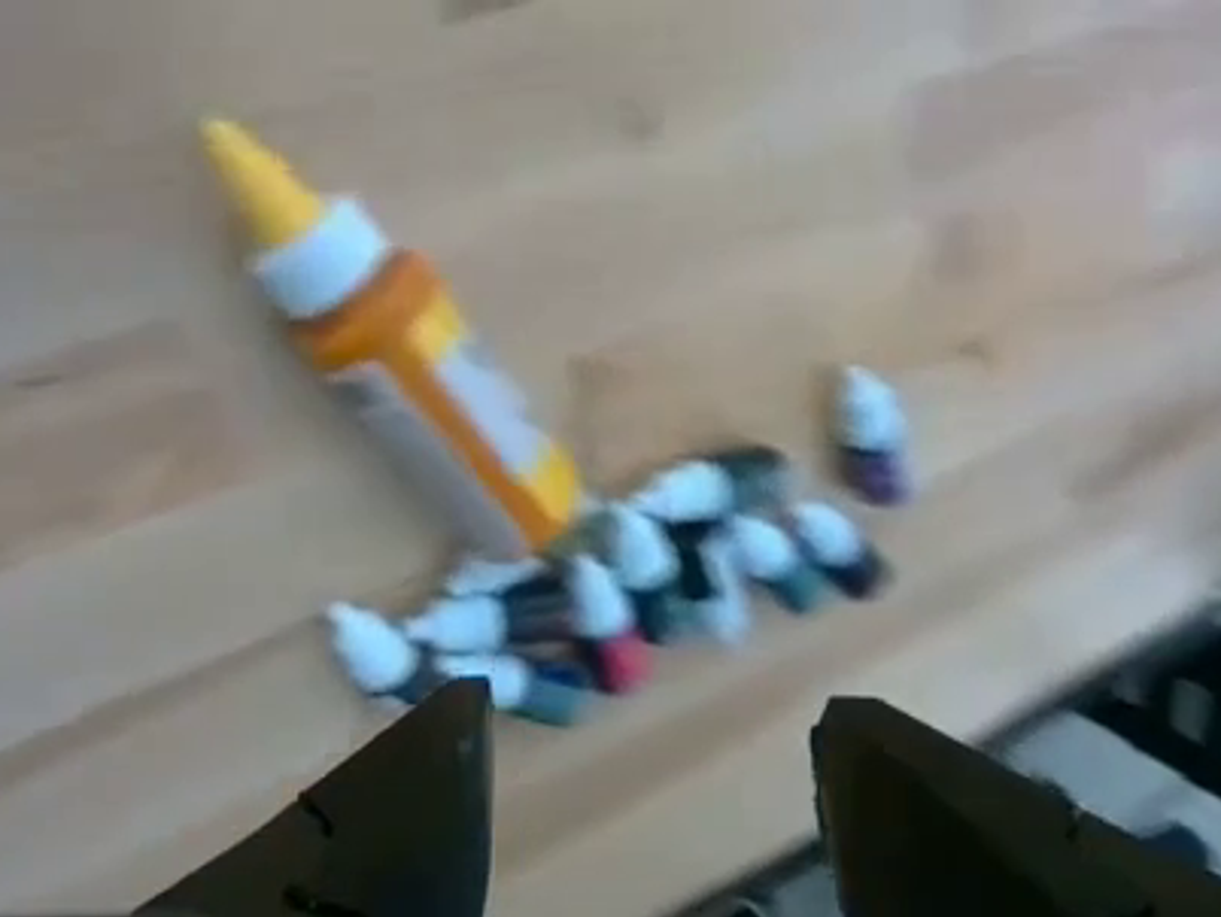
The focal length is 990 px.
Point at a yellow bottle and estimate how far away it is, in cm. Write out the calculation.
Location: (390, 344)
Edges: (221, 121), (549, 543)
Apparent size = sqrt((549 - 221)**2 + (543 - 121)**2) = 534 px
Actual size ~ 11.8 cm
Depth = focal length * actual size / apparent size = 990 * 11.8 / 534 = 21.9 cm
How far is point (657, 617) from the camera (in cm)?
30.1
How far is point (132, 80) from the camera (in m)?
0.200
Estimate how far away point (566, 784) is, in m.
0.332
